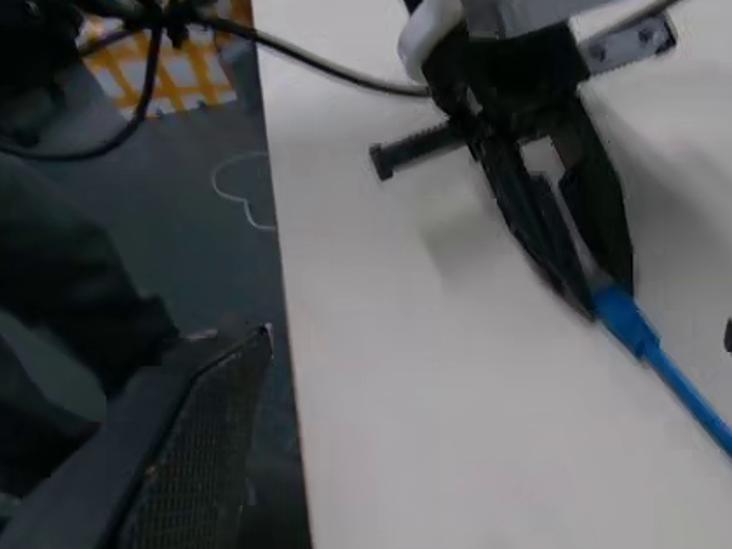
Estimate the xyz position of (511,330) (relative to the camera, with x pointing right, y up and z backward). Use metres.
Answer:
(0.052, -0.020, -0.243)

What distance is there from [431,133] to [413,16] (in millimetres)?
43

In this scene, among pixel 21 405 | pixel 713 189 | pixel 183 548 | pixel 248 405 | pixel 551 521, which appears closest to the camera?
pixel 183 548

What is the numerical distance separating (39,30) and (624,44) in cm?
22.8

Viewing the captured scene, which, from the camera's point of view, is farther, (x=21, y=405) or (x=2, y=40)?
(x=21, y=405)

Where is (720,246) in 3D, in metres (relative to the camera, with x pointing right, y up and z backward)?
(0.131, 0.010, -0.243)

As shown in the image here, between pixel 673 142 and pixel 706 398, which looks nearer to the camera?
pixel 706 398

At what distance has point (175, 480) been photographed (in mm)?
69

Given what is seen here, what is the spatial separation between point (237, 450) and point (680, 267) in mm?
203

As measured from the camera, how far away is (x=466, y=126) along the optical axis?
242mm

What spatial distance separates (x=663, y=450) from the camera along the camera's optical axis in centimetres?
19.6

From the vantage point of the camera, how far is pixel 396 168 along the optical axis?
256 mm

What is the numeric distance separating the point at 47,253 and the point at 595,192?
81.5 cm

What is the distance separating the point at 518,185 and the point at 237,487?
173mm

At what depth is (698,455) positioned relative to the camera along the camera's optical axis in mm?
192

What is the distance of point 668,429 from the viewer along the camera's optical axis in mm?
200

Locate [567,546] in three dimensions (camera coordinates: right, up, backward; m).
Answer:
(0.057, -0.077, -0.187)

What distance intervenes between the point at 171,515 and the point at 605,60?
0.227m

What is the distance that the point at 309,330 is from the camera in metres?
0.268

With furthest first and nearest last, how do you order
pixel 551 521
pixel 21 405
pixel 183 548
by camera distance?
1. pixel 21 405
2. pixel 551 521
3. pixel 183 548

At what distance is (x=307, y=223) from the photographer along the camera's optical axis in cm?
31.2

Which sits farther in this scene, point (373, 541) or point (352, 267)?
point (352, 267)

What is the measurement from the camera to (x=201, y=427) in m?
0.076
